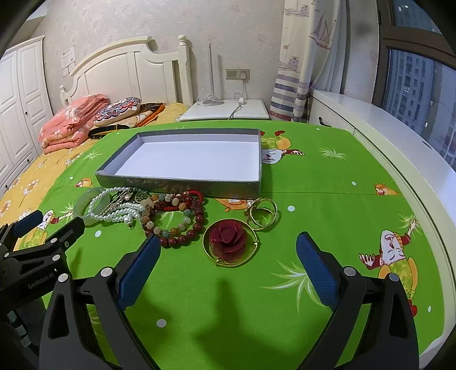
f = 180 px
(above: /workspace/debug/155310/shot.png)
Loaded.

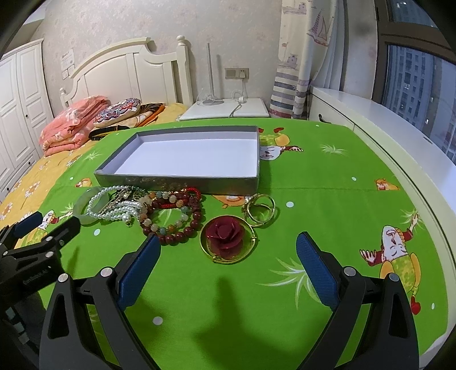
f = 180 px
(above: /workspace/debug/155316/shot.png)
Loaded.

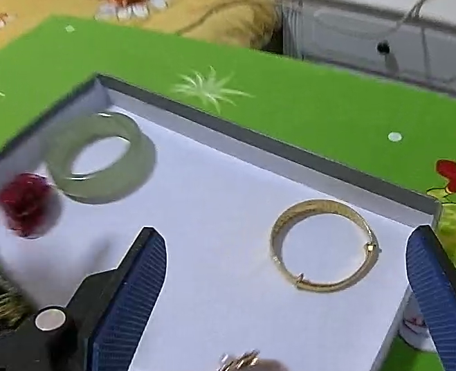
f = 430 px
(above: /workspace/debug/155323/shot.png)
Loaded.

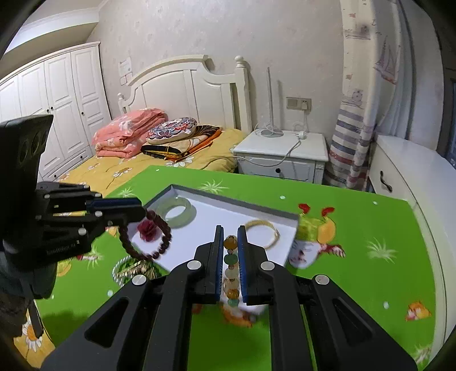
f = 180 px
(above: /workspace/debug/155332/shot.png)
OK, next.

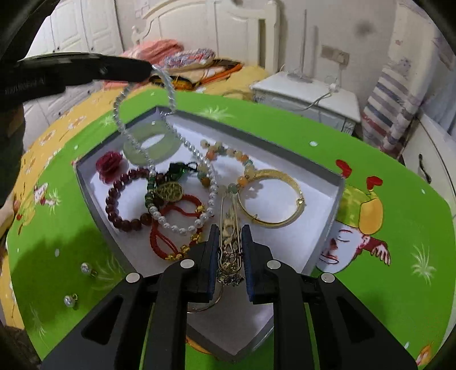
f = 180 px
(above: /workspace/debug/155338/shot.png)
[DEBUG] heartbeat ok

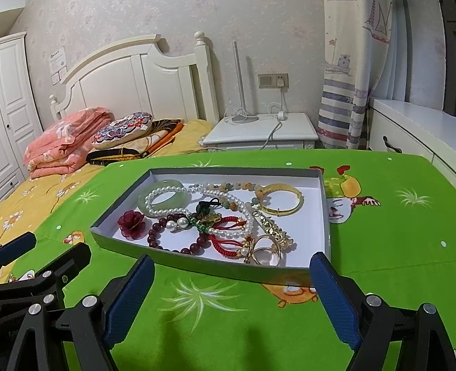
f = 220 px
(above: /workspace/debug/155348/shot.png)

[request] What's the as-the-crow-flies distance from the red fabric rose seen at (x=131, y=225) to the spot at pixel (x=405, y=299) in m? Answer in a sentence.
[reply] distance from the red fabric rose seen at (x=131, y=225) to the spot at pixel (x=405, y=299) is roughly 0.335 meters
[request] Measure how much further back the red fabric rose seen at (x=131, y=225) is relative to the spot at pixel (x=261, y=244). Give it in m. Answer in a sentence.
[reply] In this image, the red fabric rose seen at (x=131, y=225) is behind the spot at pixel (x=261, y=244) by roughly 0.038 meters.
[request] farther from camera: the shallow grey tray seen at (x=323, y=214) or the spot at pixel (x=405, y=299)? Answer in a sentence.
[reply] Of the shallow grey tray seen at (x=323, y=214) and the spot at pixel (x=405, y=299), the more distant from the viewpoint is the shallow grey tray seen at (x=323, y=214).
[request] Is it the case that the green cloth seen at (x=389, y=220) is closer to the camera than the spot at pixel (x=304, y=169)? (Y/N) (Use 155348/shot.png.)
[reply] Y
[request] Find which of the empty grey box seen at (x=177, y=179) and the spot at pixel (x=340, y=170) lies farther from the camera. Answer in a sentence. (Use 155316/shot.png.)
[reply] Of the empty grey box seen at (x=177, y=179) and the spot at pixel (x=340, y=170), the one sitting further away is the spot at pixel (x=340, y=170).
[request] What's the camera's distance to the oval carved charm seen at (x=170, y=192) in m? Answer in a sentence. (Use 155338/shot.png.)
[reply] The estimated depth of the oval carved charm seen at (x=170, y=192) from the camera is 0.163 meters.
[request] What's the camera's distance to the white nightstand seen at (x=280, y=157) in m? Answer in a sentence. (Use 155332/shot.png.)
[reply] From the look of it, the white nightstand seen at (x=280, y=157) is 0.893 meters from the camera.
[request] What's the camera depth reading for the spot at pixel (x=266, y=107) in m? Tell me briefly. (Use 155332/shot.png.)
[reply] The spot at pixel (x=266, y=107) sits 1.154 meters from the camera.
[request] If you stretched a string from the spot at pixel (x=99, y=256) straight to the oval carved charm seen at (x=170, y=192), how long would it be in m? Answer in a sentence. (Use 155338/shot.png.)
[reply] Taking depth into account, the spot at pixel (x=99, y=256) and the oval carved charm seen at (x=170, y=192) are 0.106 meters apart.
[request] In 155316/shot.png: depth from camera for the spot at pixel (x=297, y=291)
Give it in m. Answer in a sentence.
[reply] The estimated depth of the spot at pixel (x=297, y=291) from the camera is 0.140 meters.
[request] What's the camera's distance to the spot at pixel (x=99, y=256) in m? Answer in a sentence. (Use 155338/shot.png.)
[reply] The z-distance from the camera to the spot at pixel (x=99, y=256) is 0.135 meters.
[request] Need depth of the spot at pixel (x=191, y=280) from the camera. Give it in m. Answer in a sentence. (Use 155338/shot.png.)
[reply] The distance between the lens and the spot at pixel (x=191, y=280) is 0.066 meters.
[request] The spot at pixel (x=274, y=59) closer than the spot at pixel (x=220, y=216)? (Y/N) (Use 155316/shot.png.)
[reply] N
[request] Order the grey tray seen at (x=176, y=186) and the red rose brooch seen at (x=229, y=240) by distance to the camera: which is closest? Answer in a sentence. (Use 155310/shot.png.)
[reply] Between the red rose brooch seen at (x=229, y=240) and the grey tray seen at (x=176, y=186), the nearer to the camera turns out to be the red rose brooch.
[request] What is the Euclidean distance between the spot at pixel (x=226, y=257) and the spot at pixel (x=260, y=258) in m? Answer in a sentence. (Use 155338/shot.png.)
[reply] The spot at pixel (x=226, y=257) and the spot at pixel (x=260, y=258) sit about 0.026 meters from each other.
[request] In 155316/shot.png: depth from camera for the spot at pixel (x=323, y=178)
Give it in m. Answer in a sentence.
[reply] The camera is separated from the spot at pixel (x=323, y=178) by 0.258 meters.
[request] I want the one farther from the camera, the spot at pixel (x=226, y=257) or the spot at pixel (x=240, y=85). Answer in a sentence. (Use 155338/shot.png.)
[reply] Between the spot at pixel (x=226, y=257) and the spot at pixel (x=240, y=85), the more distant from the lens is the spot at pixel (x=240, y=85).
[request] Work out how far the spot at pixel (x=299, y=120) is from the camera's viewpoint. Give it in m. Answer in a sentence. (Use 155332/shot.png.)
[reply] The spot at pixel (x=299, y=120) is at a depth of 1.102 meters.
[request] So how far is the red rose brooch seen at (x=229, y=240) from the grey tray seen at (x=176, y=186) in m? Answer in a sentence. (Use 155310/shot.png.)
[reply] In the real scene, the red rose brooch seen at (x=229, y=240) and the grey tray seen at (x=176, y=186) are separated by 0.116 meters, point to point.
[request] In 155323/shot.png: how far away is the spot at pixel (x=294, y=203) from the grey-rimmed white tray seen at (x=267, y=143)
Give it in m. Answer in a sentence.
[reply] The spot at pixel (x=294, y=203) lies at a distance from the grey-rimmed white tray seen at (x=267, y=143) of about 0.044 meters.
